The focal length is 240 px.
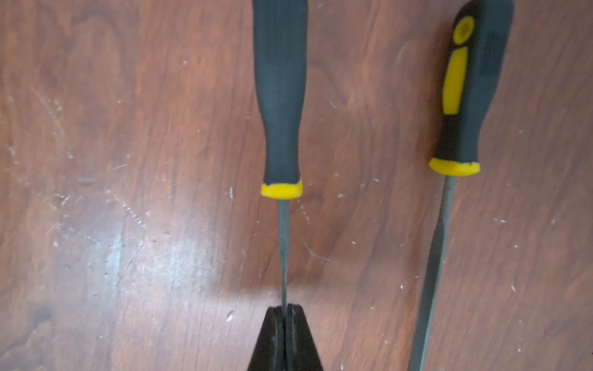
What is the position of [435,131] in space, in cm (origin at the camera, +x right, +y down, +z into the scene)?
(6.1, -2.2, 10.8)

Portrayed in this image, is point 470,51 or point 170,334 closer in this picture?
point 470,51

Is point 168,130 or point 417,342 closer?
point 168,130

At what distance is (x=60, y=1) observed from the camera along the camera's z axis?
8.2cm

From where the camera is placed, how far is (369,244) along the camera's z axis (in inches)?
4.53

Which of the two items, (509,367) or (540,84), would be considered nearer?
(540,84)

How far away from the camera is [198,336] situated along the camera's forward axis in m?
0.113

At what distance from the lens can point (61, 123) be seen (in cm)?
8.9

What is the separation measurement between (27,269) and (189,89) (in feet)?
0.332

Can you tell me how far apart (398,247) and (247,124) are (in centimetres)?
8.8

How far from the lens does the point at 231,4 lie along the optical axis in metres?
0.089

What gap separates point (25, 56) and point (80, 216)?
0.192 feet

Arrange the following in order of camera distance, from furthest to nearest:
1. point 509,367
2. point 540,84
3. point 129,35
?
point 509,367
point 540,84
point 129,35

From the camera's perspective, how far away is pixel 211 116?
0.314 feet

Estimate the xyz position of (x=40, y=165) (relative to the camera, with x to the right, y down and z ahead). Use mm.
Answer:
(-102, -7, 91)

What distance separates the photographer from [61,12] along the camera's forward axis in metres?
0.083

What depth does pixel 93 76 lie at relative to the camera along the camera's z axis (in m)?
0.088

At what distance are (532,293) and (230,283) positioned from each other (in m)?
0.158

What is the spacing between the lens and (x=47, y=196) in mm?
93

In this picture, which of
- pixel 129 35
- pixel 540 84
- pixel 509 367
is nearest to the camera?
pixel 129 35

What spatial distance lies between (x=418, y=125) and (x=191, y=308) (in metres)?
0.128

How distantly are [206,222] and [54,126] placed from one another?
6.8cm

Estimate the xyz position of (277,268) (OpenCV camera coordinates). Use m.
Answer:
(-0.009, 0.036, 0.111)
